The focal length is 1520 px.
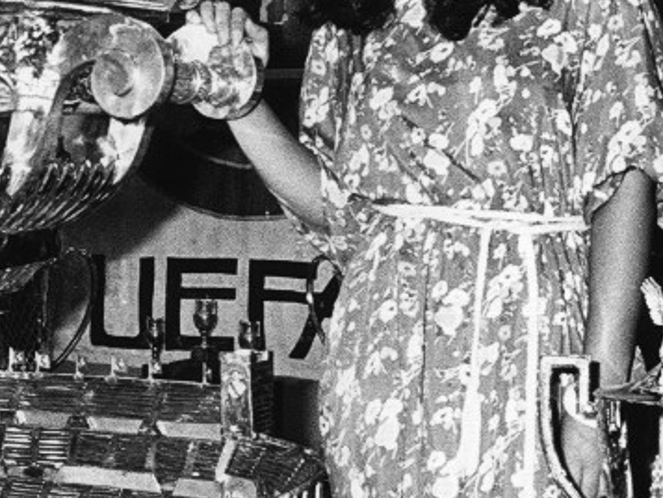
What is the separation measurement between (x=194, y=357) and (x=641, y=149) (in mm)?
920

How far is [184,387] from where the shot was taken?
1.23 m

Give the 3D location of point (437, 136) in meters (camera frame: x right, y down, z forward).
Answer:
(0.09, -0.10, 1.38)

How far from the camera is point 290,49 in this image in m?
2.51

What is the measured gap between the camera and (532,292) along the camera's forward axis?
1.39 meters

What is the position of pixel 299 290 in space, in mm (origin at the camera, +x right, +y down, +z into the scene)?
(-53, 68, 2513)

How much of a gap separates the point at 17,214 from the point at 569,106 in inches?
27.2

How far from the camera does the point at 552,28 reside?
1.39 meters

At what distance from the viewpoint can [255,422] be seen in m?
1.21

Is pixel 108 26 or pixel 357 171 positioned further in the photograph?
pixel 357 171

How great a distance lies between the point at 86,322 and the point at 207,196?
1.04ft

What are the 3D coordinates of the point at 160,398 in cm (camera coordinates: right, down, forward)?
(-14, 12, 123)

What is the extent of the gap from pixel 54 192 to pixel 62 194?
0.01 meters

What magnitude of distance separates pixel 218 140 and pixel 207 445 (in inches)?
56.0

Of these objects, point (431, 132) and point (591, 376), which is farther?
point (431, 132)

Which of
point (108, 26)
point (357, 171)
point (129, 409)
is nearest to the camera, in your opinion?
point (108, 26)

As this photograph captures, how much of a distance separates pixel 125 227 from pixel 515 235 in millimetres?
1352

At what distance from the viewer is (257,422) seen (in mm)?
1213

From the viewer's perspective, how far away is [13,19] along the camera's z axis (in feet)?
2.44

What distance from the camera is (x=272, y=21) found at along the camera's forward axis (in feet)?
8.34

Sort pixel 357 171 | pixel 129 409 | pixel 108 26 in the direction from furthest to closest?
pixel 357 171
pixel 129 409
pixel 108 26

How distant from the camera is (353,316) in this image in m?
1.47
